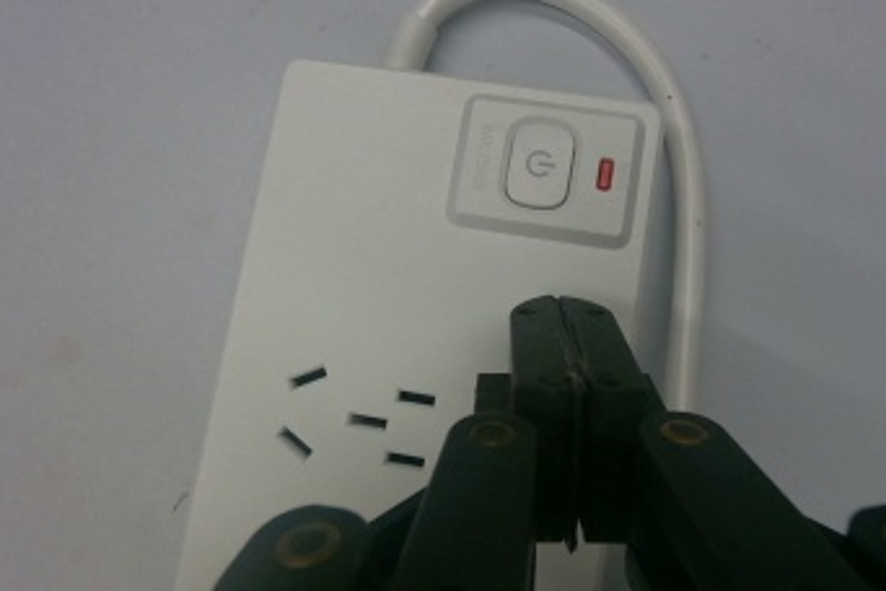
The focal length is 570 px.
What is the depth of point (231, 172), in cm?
15.0
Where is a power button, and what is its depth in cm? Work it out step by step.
Location: (537, 164)
Endpoints: (540, 117), (540, 208)
Size in pixels = 208 − 117 = 91 px
Actual size ≈ 1.9 cm
Distance from the camera = focal length × actual size ÷ size in pixels = 570 × 1.9 ÷ 91 = 11.9 cm
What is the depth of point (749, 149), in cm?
14.3
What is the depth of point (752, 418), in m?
0.136
